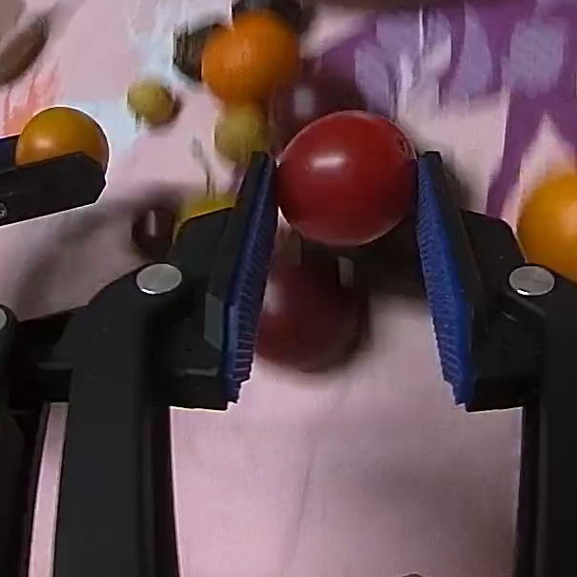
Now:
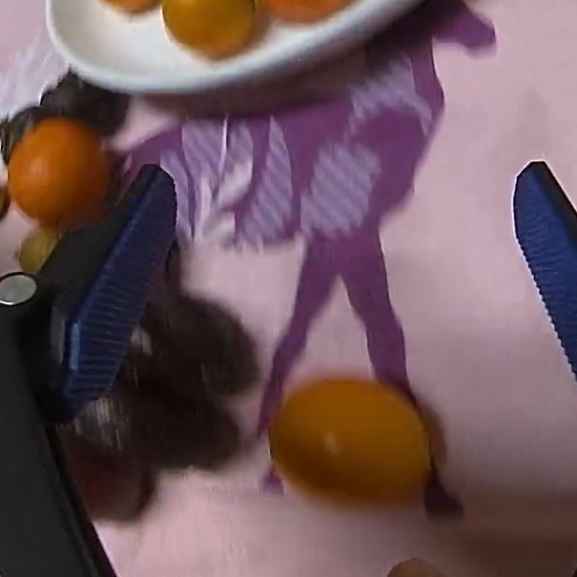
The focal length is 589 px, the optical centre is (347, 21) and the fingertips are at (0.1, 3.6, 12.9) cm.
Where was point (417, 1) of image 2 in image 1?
out of view
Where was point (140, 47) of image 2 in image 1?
out of view
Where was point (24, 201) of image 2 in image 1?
[221, 85]
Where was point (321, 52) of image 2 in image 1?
out of view
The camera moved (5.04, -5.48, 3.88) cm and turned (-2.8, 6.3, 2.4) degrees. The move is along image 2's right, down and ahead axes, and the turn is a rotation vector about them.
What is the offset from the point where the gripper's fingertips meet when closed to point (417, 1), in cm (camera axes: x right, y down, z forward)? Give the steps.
Same point in image 1: out of view, so can't triangulate
Depth ~ 22.2 cm
Right of the camera = (x - centre x) * depth / focal length = (417 - 347) * 22.2 / 589 = 2.6 cm
Down from the camera = (y - centre y) * depth / focal length = (1 - 21) * 22.2 / 589 = -0.8 cm
From the fingertips = (right, down, depth) - fingertips = (2.6, -0.8, 22.2) - (0.1, 3.6, 12.9) = (2.5, -4.4, 9.3) cm
Between the fingers? no
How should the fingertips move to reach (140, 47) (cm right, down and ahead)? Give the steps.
Same point in image 1: out of view, so can't triangulate
Depth ~ 26.4 cm
Right of the camera ~ -9.7 cm
Down from the camera ~ 1.2 cm
From the fingertips = (right, down, depth) - fingertips = (-9.7, 1.2, 26.4) - (0.1, 3.6, 12.9) = (-9.8, -2.4, 13.5) cm
Between the fingers? no
